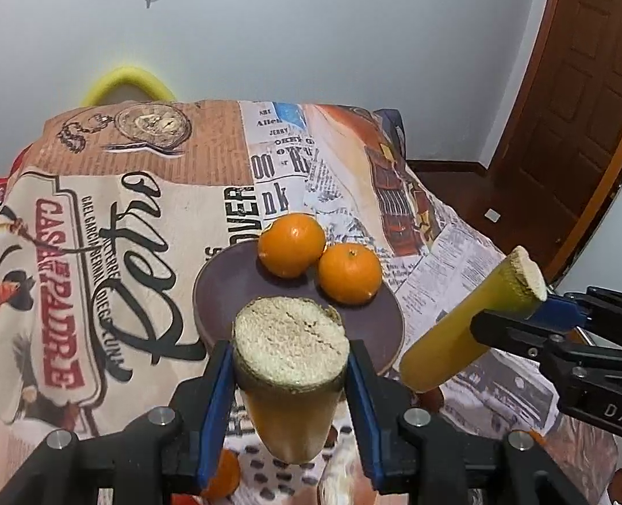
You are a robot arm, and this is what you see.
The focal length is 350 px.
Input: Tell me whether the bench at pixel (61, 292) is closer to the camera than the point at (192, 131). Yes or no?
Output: yes
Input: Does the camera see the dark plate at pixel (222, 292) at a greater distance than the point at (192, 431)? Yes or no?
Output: yes
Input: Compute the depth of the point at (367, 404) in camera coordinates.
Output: Roughly 3.3 inches.
